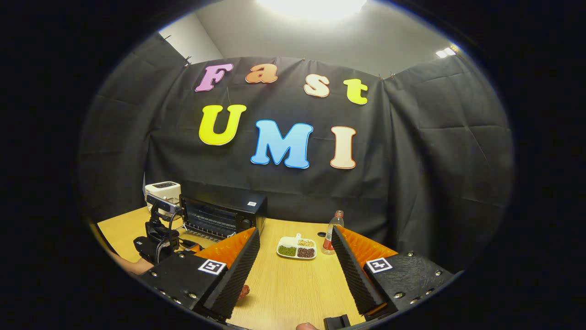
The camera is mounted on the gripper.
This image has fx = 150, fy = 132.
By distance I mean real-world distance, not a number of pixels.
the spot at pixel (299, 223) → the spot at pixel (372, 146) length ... 70.5 centimetres
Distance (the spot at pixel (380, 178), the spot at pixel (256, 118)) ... 88.6 centimetres
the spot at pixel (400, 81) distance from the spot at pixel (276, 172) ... 126.0 centimetres
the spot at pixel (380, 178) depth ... 83.8 centimetres
